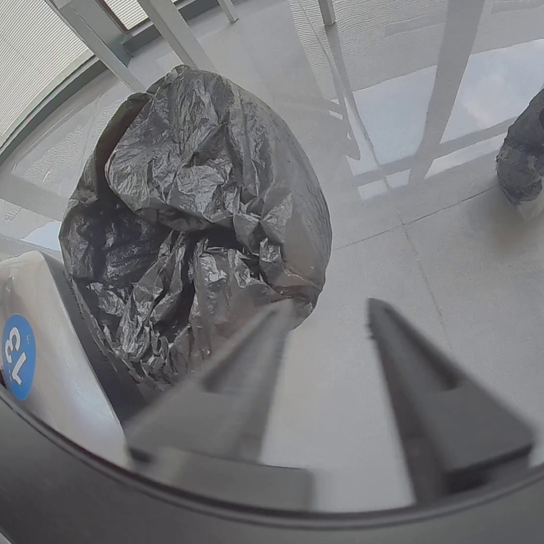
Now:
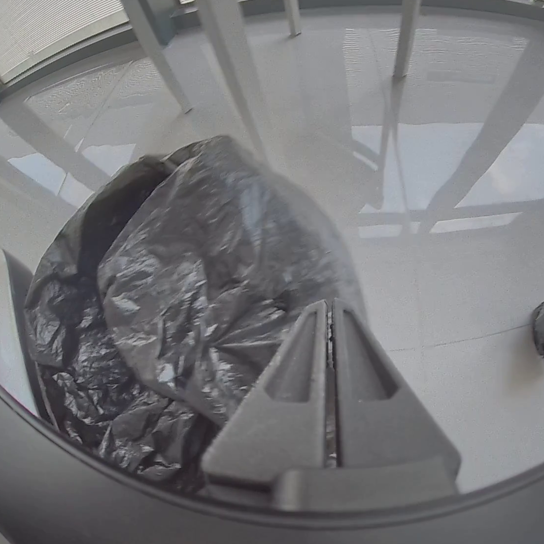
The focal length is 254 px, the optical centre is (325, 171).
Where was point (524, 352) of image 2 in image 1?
[502, 211]
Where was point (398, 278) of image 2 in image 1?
[366, 177]
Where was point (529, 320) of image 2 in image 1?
[496, 182]
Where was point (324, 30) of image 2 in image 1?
[258, 9]
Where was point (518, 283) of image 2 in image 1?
[475, 154]
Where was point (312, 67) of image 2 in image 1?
[255, 42]
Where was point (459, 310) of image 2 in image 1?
[426, 188]
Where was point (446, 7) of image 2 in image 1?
out of view
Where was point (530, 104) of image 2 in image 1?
[453, 12]
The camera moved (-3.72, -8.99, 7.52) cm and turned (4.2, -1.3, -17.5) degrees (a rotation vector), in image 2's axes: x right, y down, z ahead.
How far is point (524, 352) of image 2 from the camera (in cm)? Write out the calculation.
Same point in image 1: (502, 211)
Lens distortion: too large to triangulate
Depth: about 25.1 cm
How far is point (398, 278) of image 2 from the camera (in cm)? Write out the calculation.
Same point in image 1: (366, 177)
Lens distortion: too large to triangulate
Depth: about 33.3 cm
